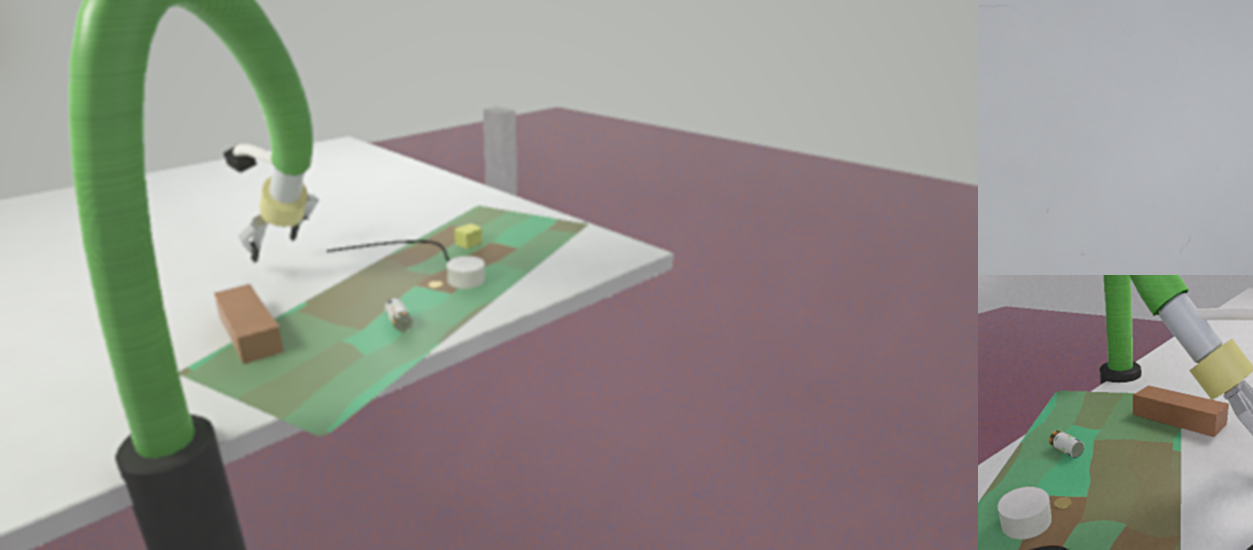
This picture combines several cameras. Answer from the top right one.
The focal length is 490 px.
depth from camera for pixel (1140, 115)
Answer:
approximately 20.1 centimetres
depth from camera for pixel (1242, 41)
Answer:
approximately 23.2 centimetres
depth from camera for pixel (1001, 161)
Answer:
approximately 17.3 centimetres
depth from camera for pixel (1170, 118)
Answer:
approximately 20.6 centimetres
